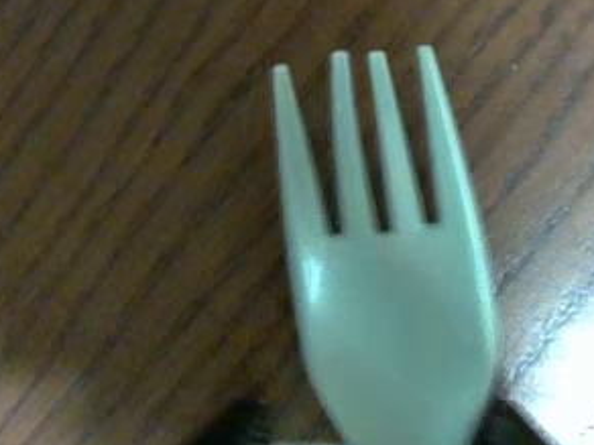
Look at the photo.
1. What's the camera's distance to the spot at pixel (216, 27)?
around 8.5 cm
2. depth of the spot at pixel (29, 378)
around 10.2 cm
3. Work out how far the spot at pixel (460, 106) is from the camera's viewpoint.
around 8.3 cm
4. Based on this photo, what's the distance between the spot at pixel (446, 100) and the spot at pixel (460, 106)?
around 0.3 cm
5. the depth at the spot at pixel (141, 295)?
around 9.6 cm
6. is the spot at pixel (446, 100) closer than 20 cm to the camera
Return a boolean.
true
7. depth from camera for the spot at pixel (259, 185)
around 8.9 cm
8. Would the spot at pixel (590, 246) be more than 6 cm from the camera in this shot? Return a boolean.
true
